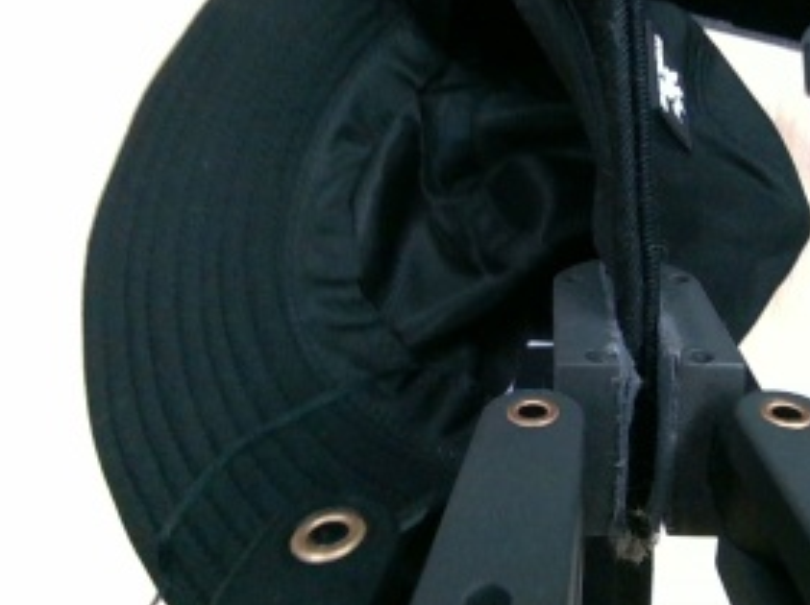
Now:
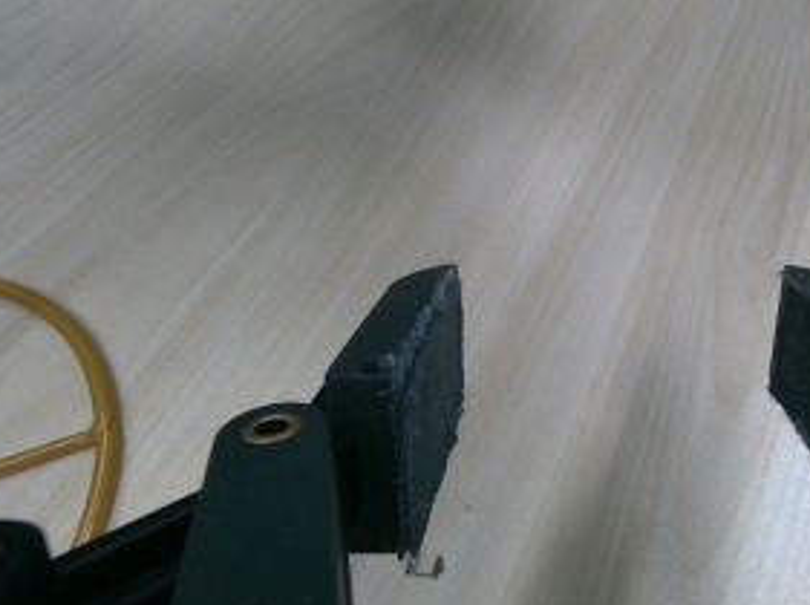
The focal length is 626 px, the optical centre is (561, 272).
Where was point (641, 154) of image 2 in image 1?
hidden
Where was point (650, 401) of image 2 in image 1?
out of view
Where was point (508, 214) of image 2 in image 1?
hidden
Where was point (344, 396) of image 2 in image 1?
on the gripper
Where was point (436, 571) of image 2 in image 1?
out of view
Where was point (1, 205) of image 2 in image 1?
out of view
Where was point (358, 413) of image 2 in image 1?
on the gripper
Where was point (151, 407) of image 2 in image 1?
out of view
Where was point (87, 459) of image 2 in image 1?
out of view
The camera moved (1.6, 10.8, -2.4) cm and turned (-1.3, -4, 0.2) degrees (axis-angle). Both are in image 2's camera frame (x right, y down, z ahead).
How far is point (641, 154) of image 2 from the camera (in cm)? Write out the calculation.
In image 1: hidden, so can't triangulate
Depth ≈ 22.4 cm
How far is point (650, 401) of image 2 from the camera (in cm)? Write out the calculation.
In image 1: out of view, so can't triangulate
Depth ≈ 16.9 cm
